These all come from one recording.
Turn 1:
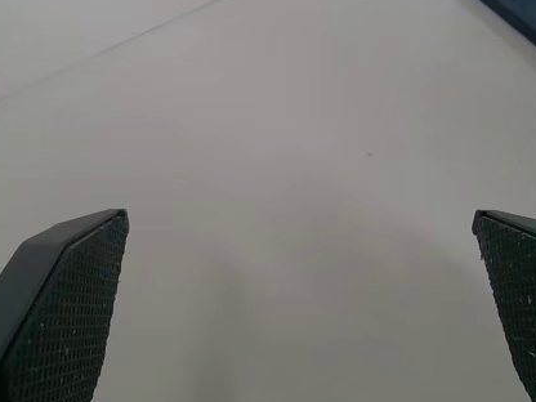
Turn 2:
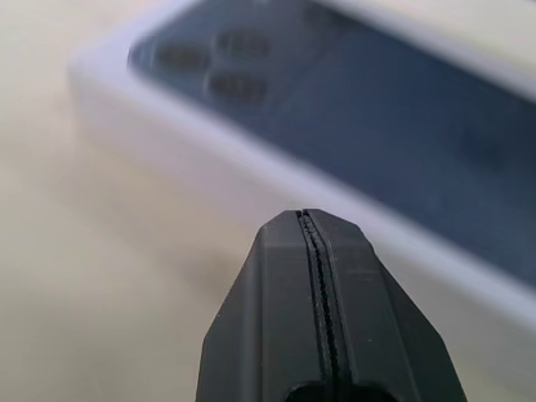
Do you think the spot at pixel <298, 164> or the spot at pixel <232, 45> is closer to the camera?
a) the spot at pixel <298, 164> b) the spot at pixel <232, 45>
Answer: a)
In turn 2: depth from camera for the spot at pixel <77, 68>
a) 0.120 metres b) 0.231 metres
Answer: a)
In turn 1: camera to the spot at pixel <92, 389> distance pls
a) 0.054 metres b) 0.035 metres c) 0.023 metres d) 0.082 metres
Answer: d)
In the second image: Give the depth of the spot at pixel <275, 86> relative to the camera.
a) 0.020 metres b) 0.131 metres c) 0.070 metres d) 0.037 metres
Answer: b)
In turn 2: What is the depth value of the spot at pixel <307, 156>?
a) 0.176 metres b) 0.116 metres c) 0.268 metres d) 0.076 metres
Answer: b)
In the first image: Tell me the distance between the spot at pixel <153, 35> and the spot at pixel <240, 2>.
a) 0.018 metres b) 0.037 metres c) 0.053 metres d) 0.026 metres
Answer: c)
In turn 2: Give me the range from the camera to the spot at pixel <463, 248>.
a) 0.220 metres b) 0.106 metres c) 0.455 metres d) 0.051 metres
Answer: b)
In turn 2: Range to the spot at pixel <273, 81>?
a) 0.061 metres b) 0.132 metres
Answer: b)
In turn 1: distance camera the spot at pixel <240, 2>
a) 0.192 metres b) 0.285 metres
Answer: b)
